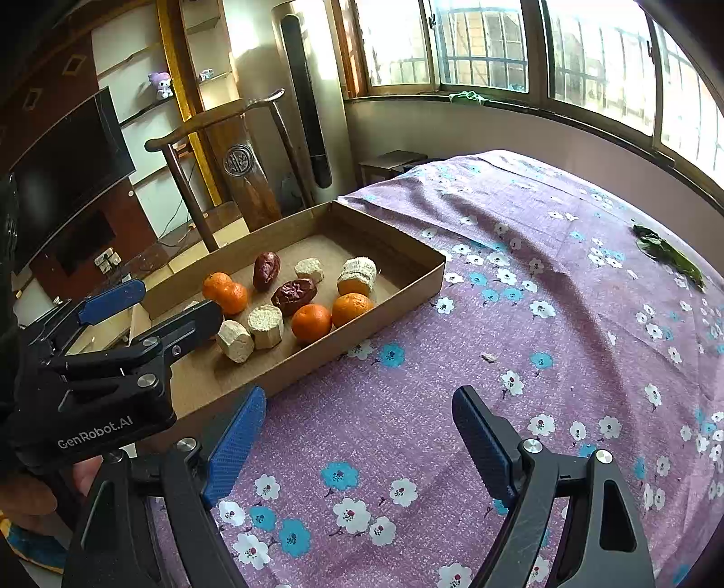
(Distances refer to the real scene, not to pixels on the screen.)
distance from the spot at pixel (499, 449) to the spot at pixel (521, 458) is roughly 0.8 centimeters
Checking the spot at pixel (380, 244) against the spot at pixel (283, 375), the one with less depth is the spot at pixel (283, 375).
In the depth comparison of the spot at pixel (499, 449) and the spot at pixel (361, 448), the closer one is the spot at pixel (499, 449).
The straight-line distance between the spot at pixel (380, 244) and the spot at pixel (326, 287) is 8.5 centimeters.
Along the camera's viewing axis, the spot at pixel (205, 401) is 20.2 centimeters out.
